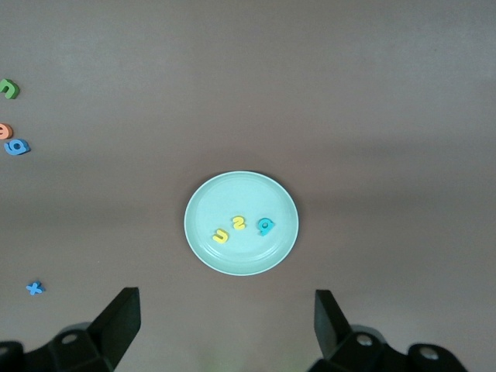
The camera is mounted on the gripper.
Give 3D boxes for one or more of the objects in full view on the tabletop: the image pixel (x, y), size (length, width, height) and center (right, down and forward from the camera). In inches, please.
1. turquoise plate: [240, 223]; [7.6, 7.5, 0.7]; [-0.4, 2.7, 21.0] in

